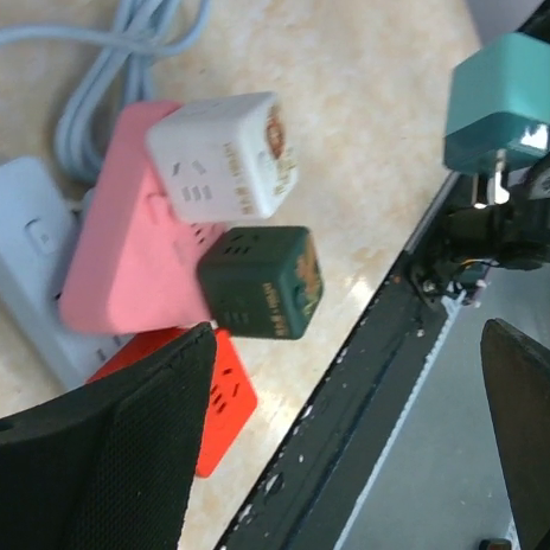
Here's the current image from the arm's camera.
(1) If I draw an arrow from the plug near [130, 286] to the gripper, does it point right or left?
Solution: right
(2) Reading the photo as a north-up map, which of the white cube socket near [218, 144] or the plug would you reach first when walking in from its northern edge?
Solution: the white cube socket
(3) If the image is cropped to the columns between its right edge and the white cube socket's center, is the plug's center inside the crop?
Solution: no
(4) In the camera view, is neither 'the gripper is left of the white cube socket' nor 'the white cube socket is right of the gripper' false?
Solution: no
